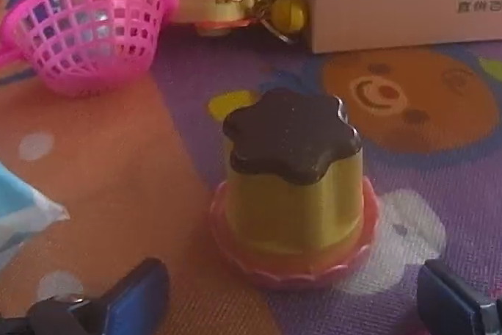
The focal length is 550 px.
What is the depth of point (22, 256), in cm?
17.3
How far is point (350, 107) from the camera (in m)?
0.241
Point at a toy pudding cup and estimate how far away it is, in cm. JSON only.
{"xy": [293, 191], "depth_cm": 14.8}
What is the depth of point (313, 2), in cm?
25.4
